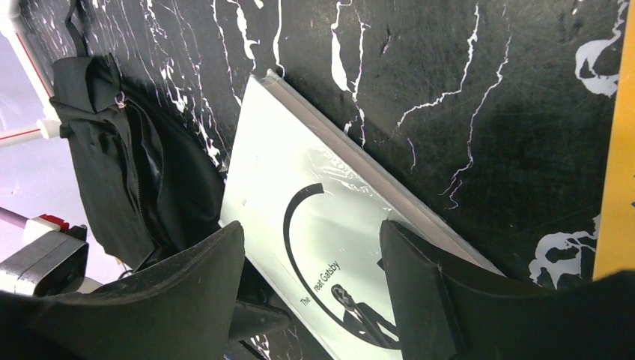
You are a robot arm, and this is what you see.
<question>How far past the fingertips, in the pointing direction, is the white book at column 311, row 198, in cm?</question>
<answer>2.8 cm</answer>
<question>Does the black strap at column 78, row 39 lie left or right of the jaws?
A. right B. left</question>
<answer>B</answer>
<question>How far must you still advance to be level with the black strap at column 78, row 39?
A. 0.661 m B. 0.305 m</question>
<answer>B</answer>
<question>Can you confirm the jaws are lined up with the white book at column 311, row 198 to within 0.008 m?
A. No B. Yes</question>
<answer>A</answer>
